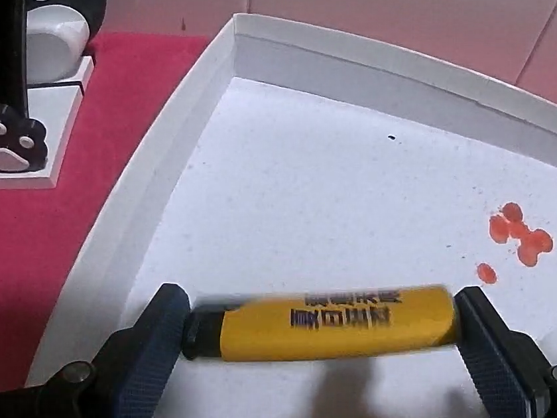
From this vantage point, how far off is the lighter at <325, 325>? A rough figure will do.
0.10 meters.

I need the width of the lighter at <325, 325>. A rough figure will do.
0.02 meters.

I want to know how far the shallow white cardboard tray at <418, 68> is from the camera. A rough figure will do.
0.20 meters.

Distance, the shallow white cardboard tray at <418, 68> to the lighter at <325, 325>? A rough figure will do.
0.15 meters.

